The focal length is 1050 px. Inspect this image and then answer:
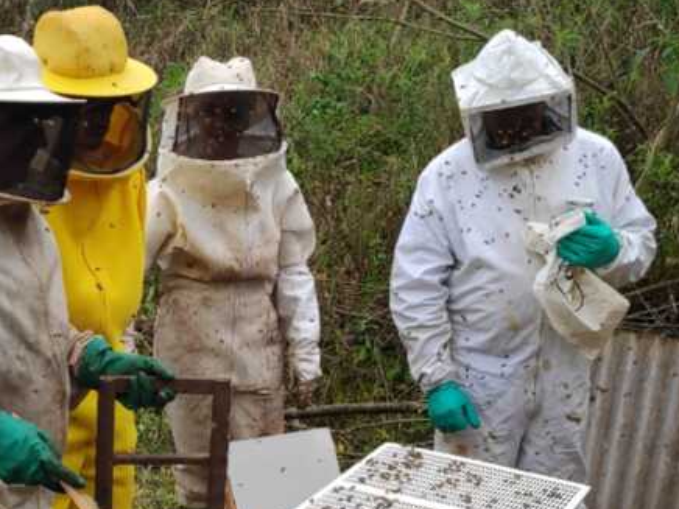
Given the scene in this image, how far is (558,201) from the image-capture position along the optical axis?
4052mm

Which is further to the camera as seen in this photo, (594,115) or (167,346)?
(594,115)

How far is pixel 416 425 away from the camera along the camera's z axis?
5.77m

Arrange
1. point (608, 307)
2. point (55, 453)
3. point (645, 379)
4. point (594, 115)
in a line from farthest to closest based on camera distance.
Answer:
point (594, 115)
point (645, 379)
point (608, 307)
point (55, 453)

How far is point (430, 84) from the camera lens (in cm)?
722

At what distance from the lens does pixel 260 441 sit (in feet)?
13.8

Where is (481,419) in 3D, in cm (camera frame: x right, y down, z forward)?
(55, 64, 410)

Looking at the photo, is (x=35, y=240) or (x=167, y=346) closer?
(x=35, y=240)

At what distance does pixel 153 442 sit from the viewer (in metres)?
5.79

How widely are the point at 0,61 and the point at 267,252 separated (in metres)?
1.95

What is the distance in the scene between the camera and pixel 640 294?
215 inches

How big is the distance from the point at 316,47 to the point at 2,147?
591cm

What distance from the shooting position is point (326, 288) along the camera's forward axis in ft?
21.5

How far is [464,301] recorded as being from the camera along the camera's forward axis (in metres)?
4.08

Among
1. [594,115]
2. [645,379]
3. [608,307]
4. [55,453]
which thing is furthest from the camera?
[594,115]

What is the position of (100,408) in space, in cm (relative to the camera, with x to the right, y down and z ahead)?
(-70, 45, 302)

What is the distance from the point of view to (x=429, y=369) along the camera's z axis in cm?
405

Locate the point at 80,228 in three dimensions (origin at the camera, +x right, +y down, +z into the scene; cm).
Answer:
(-85, -9, 342)

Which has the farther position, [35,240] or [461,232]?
[461,232]

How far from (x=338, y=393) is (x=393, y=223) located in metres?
1.20

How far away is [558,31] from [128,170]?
12.6 feet

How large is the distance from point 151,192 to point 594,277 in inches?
67.9

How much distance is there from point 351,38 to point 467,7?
1087mm
